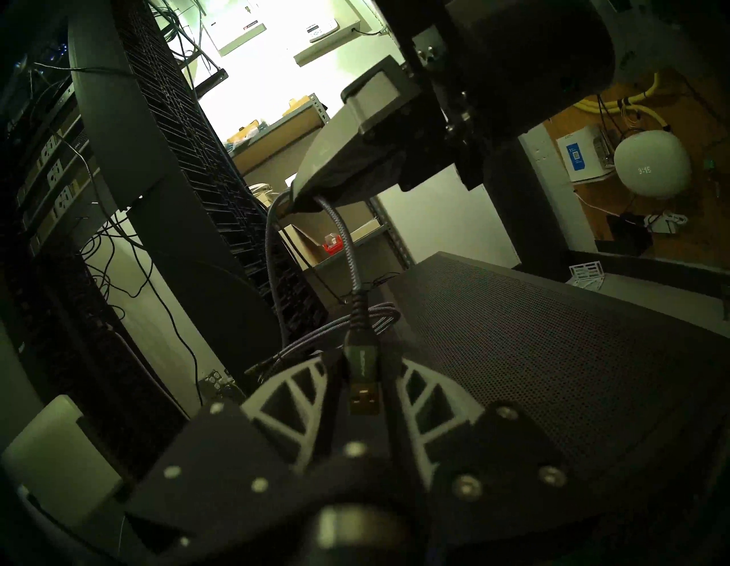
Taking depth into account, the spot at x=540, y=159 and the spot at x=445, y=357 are 1.5 metres apart.
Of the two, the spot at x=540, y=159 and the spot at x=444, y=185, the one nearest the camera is the spot at x=540, y=159.
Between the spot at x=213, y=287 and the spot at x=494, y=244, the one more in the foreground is the spot at x=213, y=287.
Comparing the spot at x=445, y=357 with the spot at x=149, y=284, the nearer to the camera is the spot at x=445, y=357.
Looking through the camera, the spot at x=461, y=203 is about 1.7 metres away.
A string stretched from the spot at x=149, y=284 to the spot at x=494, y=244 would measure 2.0 metres.
